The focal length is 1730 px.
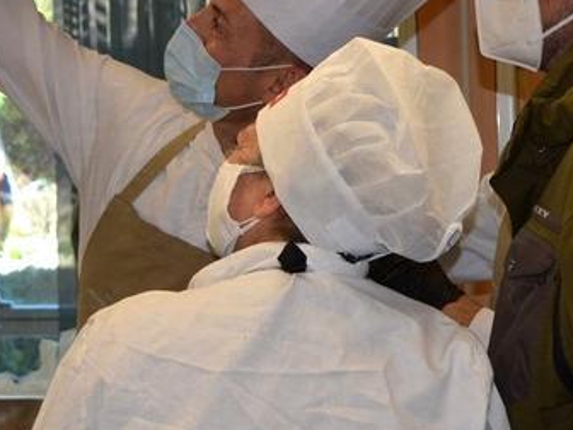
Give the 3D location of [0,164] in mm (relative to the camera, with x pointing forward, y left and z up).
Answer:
(3636, 596, 105)

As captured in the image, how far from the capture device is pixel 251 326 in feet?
5.58

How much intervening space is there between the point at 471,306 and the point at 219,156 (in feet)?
1.49

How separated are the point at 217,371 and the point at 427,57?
205 centimetres

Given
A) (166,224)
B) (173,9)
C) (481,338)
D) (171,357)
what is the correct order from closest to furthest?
(171,357), (481,338), (166,224), (173,9)

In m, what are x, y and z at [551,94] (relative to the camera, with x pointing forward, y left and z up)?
(2.01, -0.31, 0.14)

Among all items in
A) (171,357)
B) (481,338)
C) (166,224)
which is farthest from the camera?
(166,224)

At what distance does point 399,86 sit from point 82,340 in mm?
418

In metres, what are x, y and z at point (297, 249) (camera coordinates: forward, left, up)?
(1.76, -0.01, -0.04)

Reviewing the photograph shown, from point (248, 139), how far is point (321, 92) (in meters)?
0.22

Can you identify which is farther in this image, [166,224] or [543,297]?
[166,224]

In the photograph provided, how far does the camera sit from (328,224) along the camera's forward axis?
175 centimetres

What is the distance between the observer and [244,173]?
191 cm

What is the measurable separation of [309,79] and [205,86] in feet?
2.34

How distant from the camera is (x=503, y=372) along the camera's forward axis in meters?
1.96

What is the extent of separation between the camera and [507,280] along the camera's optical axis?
1.97 m

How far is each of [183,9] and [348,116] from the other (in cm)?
188

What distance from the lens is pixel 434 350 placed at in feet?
5.81

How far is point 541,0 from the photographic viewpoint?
7.11ft

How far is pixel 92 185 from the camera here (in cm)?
258

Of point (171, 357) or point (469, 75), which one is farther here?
point (469, 75)

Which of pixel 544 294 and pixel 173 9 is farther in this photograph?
pixel 173 9

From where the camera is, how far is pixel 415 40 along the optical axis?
11.9ft
